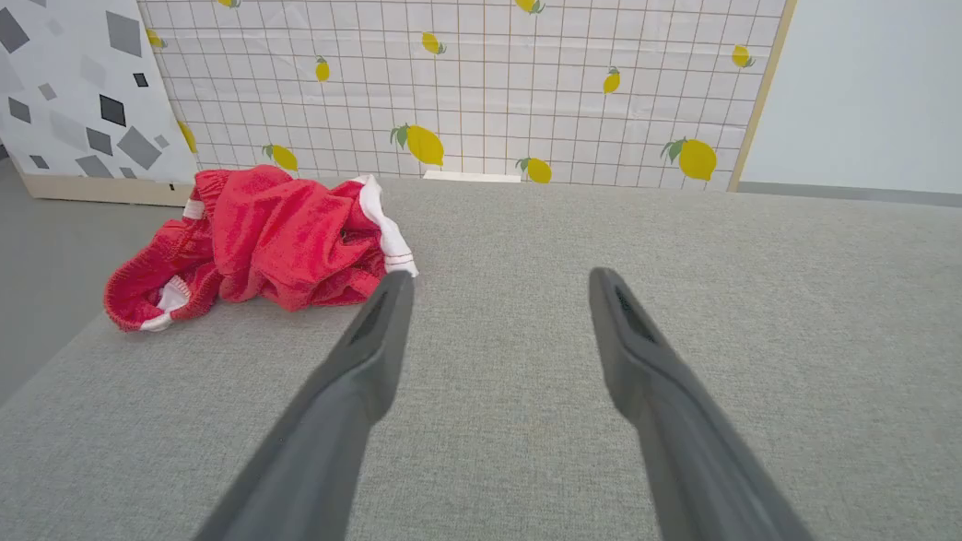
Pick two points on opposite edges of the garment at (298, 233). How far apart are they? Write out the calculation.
True size ≈ 17.4 cm
Edges: (135, 256), (393, 221)
Size in pixels = sqrt((393 - 135)^2 + (256 - 221)^2) = 260 px
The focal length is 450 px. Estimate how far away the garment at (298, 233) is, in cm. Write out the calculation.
Distance from the camera = focal length * true size / size in pixels = 450 * 17.4 / 260 = 30.1 cm
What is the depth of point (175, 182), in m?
1.125
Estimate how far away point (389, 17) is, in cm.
85.2
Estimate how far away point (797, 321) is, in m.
0.298
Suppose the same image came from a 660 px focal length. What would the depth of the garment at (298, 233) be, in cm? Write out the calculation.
Distance from the camera = focal length * true size / size in pixels = 660 * 17.4 / 260 = 44.2 cm
